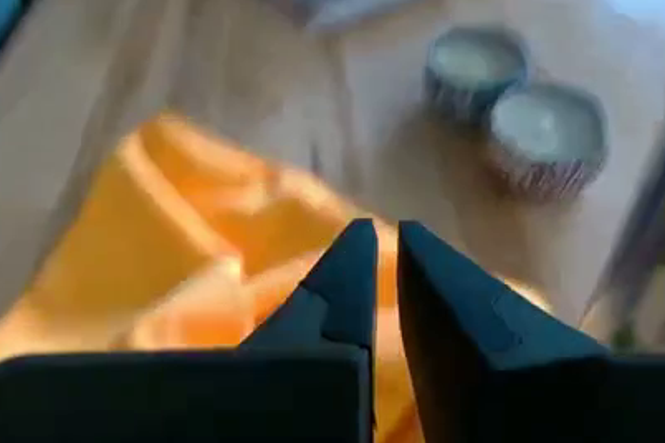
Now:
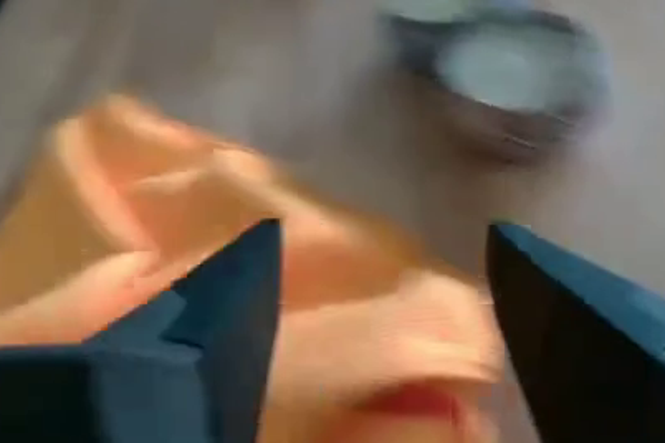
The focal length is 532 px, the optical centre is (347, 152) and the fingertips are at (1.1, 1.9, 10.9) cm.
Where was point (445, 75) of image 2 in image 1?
[486, 129]
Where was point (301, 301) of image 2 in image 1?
[386, 306]
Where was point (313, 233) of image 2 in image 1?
[388, 250]
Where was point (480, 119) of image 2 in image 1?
[515, 167]
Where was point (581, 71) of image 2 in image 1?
[595, 137]
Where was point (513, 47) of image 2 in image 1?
[538, 112]
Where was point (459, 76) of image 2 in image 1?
[498, 131]
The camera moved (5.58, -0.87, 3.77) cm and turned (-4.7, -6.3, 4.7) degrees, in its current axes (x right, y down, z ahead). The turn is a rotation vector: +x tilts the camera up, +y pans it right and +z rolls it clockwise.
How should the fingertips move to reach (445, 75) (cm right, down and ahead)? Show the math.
Match in image 1: (486, 129)
Lens distortion: small
Corrected for the turn = (486, 129) rotated by (4.7, 6.3, -4.7) degrees = (548, 69)
Parallax in x = 548 - 445 = 103 px
Pixels from centre = 548 - 347 = 201 px
Depth = (focal length · move right - pixels from centre · move ahead) / parallax = (532 · 5.58 - 201 · 3.77) / 103 = (2968.56 - 757.77) / 103 = 2210.79 / 103 = 21.5 cm
Right of the camera = (x - centre x) · depth / focal length = (445 - 347) · 21.5 / 532 = 4.0 cm
Down from the camera = (y - centre y) · depth / focal length = (75 - 152) · 21.5 / 532 = -3.1 cm
From the fingertips = (right, down, depth) - fingertips = (4.0, -3.1, 21.5) - (1.1, 1.9, 10.9) = (2.9, -5.0, 10.6) cm
Between the fingers? no
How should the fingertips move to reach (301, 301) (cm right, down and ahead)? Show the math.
Match in image 1: (386, 306)
Lens distortion: small
Corrected for the turn = (386, 306) rotated by (4.7, 6.3, -4.7) degrees = (455, 256)
Parallax in x = 455 - 301 = 154 px
Pixels from centre = 455 - 347 = 108 px
Depth = (focal length · move right - pixels from centre · move ahead) / parallax = (532 · 5.58 - 108 · 3.77) / 154 = (2968.56 - 407.16) / 154 = 2561.4 / 154 = 16.6 cm
Right of the camera = (x - centre x) · depth / focal length = (301 - 347) · 16.6 / 532 = -1.4 cm
Down from the camera = (y - centre y) · depth / focal length = (301 - 152) · 16.6 / 532 = 4.6 cm
From the fingertips = (right, down, depth) - fingertips = (-1.4, 4.6, 16.6) - (1.1, 1.9, 10.9) = (-2.5, 2.7, 5.7) cm
Between the fingers? no
